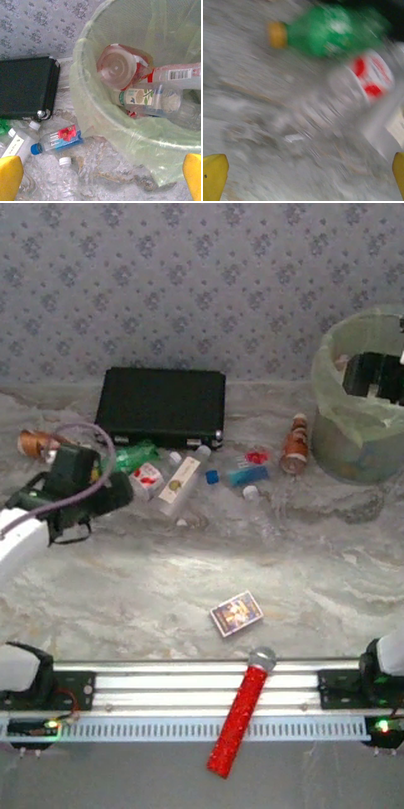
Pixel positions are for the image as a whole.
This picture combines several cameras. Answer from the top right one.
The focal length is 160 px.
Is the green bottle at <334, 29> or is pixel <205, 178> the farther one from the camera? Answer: the green bottle at <334, 29>
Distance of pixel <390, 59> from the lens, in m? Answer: about 0.237 m
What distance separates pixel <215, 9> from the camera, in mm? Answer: about 216 mm
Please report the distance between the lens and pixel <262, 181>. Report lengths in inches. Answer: about 8.0 in
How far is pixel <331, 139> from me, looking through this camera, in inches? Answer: about 9.1 in
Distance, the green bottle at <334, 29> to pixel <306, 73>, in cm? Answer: about 7.2 cm
